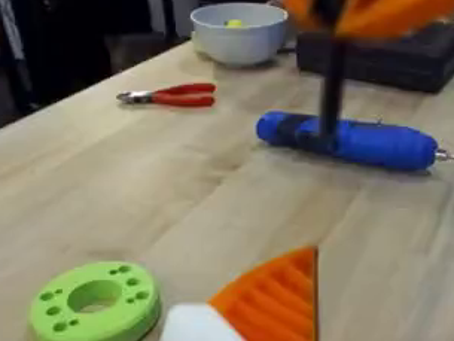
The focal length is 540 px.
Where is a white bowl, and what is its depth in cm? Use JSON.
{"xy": [244, 45], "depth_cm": 81.5}
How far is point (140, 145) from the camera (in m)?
0.64
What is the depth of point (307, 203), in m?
0.54
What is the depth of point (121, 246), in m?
0.48
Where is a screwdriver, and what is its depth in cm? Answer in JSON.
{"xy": [369, 143], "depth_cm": 57.8}
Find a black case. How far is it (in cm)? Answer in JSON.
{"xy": [410, 63], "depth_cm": 76.5}
